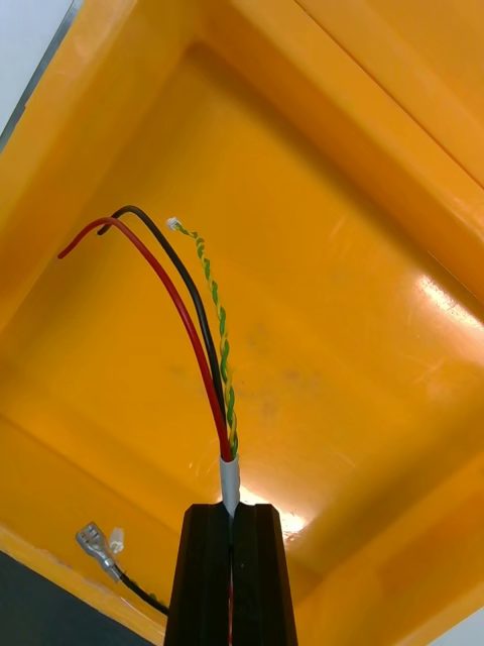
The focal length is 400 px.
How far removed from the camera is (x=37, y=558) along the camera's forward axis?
23.5 centimetres

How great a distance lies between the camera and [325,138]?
198 millimetres

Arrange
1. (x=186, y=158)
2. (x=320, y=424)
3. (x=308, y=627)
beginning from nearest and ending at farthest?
(x=186, y=158) → (x=320, y=424) → (x=308, y=627)

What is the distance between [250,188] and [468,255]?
0.12m

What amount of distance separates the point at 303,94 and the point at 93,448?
0.26 meters

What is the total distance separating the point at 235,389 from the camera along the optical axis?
0.862ft

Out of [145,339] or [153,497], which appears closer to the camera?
[145,339]

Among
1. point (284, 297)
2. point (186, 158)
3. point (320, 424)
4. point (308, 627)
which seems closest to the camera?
point (186, 158)

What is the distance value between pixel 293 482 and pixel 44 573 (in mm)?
168

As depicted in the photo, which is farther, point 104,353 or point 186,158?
point 104,353

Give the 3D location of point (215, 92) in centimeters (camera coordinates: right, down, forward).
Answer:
(-1.0, -12.3, 21.1)

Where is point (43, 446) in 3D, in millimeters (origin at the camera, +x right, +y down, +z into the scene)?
(-136, 89, 283)

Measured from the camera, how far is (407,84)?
0.15 m

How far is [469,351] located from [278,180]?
15.9cm

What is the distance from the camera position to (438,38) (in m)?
0.20

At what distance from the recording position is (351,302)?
0.24m

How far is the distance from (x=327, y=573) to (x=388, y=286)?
23.1 cm

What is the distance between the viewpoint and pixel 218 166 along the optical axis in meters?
0.22

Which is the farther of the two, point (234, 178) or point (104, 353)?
point (104, 353)

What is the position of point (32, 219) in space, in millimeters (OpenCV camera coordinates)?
(-96, -49, 189)

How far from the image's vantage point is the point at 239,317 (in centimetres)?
24.8

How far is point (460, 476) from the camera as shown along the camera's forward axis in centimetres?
27.3

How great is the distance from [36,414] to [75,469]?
0.05 m
